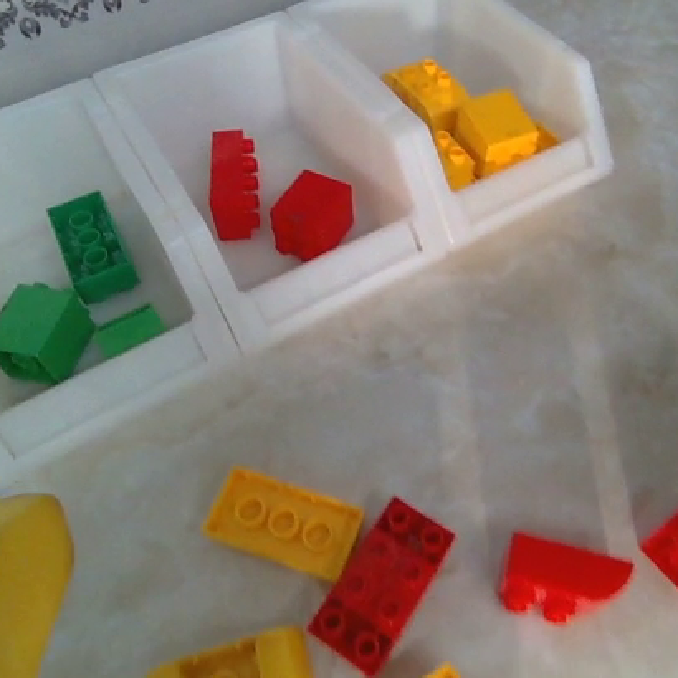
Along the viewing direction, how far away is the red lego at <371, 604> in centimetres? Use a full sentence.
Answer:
The red lego at <371, 604> has a depth from the camera of 25.4 cm.
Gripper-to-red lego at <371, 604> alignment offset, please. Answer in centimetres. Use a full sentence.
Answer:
To aim the arm at the red lego at <371, 604>, jog it 0.8 cm left and 14.8 cm down.
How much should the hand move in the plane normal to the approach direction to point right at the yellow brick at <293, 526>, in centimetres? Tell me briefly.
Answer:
Move the gripper 4.3 cm left and 14.2 cm down.
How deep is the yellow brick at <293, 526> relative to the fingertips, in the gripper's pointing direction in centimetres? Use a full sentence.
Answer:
Depth-wise, along the approach, the yellow brick at <293, 526> lies in front of the fingers by 14.0 cm.
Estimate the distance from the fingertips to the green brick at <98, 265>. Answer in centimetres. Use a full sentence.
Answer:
From the fingertips, the distance to the green brick at <98, 265> comes to 30.3 cm.
